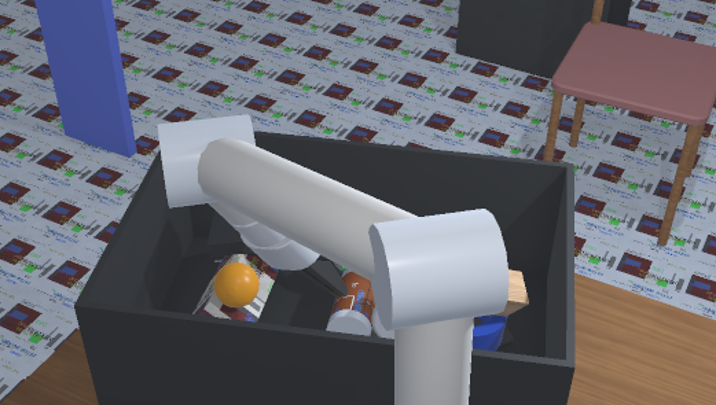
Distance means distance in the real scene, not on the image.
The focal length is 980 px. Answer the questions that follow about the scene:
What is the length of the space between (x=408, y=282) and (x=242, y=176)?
206 millimetres

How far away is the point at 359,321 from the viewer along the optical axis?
1343 mm

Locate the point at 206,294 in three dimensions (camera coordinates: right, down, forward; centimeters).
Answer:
(-21.2, 12.9, 138.2)

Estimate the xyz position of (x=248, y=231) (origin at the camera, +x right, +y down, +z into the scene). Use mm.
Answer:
(-99, 26, 886)

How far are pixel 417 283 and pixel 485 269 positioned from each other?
0.147 feet

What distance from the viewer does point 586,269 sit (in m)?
2.826

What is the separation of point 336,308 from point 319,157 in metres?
0.244

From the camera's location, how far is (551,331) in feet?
4.461

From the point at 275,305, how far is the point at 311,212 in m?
0.825

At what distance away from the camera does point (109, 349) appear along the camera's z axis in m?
1.230

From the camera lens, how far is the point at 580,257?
2.868 m

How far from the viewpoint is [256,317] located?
134.4 centimetres

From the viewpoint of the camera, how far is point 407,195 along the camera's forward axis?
1.499 m

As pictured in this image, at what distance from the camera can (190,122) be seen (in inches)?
32.19

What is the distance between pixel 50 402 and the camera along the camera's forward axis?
135.2 centimetres

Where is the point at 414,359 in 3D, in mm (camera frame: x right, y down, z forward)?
(38, 105, 652)
